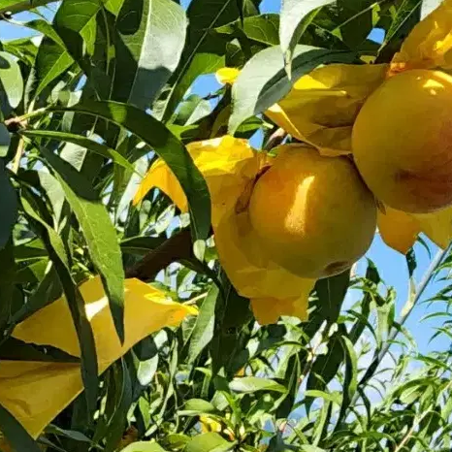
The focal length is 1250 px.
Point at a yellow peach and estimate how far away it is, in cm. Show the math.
Pixel: (421, 141)
Endpoints: (395, 208), (448, 75)
Size in the image = √((448 - 395)² + (208 - 75)²) = 143 px
Actual size ≈ 8.0 cm
Distance from the camera = focal length × actual size / size in the image = 1250 × 8.0 / 143 = 69.9 cm
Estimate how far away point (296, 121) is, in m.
0.74
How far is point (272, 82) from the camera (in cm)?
66.8
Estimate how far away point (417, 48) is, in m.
0.73
